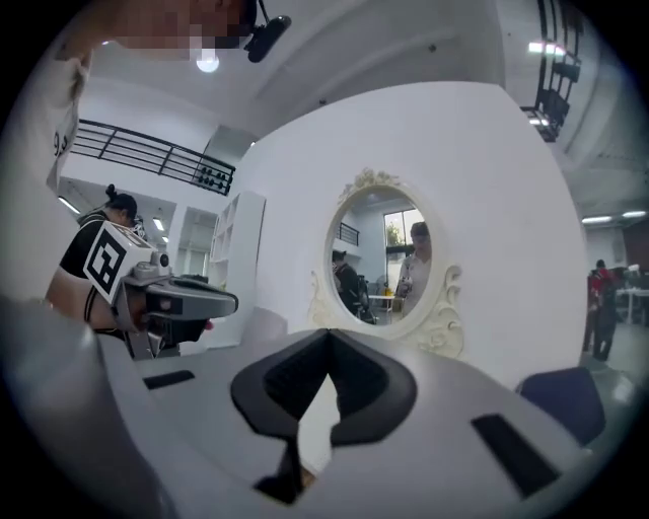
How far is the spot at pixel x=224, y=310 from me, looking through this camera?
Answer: ~0.150 metres
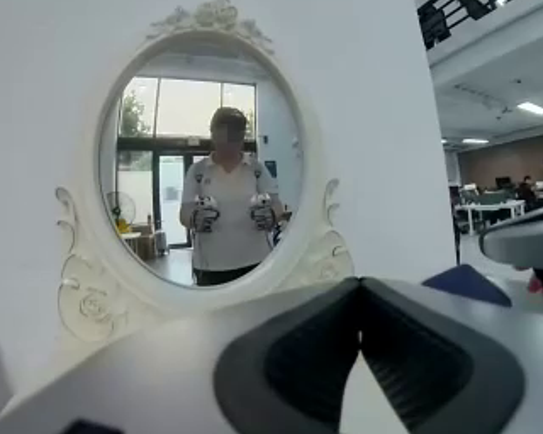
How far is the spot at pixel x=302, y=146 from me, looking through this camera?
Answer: ~0.598 metres
